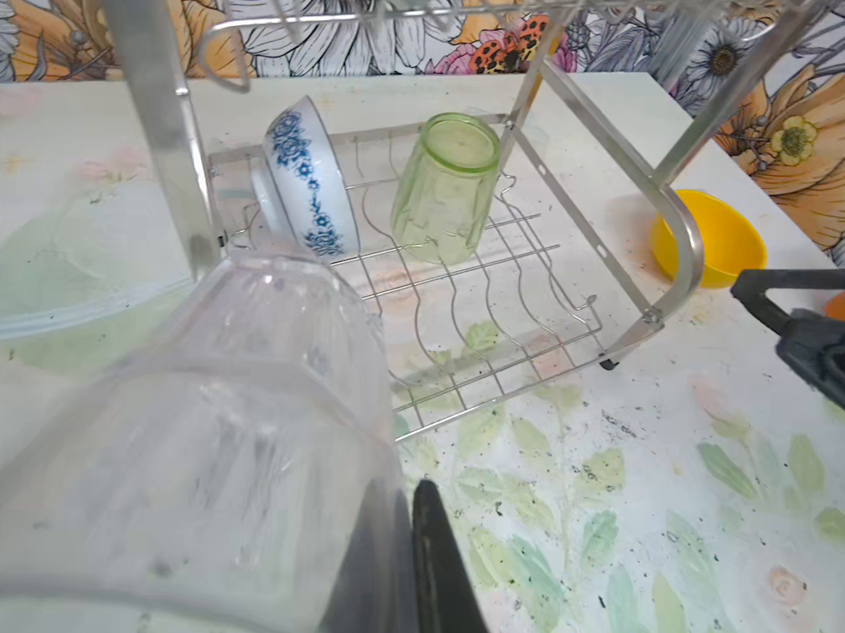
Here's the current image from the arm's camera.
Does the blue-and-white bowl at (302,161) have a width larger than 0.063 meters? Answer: No
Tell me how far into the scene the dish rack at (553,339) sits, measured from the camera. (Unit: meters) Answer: 0.415 meters
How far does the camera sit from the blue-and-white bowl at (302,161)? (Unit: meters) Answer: 0.286 meters
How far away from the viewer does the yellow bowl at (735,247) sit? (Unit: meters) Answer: 0.473 meters
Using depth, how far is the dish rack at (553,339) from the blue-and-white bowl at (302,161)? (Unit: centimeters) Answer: 27.8 centimeters
